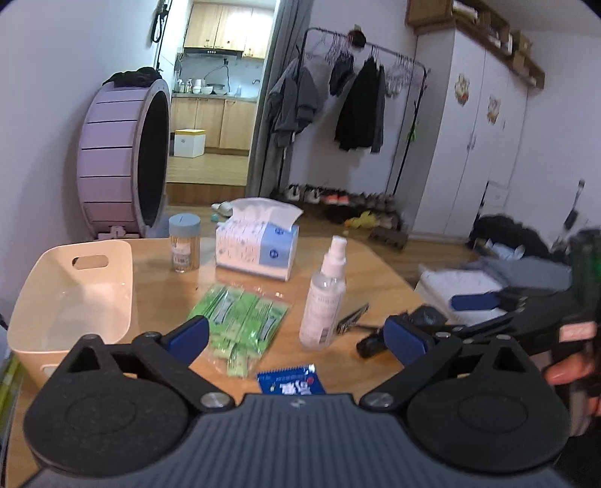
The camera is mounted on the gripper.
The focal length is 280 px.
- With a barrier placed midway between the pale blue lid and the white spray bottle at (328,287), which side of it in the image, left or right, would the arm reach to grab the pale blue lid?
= left
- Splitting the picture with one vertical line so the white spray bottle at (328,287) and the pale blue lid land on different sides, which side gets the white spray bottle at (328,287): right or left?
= right
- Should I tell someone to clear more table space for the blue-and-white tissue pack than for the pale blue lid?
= yes
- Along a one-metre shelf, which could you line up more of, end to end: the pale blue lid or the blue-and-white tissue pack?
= the pale blue lid
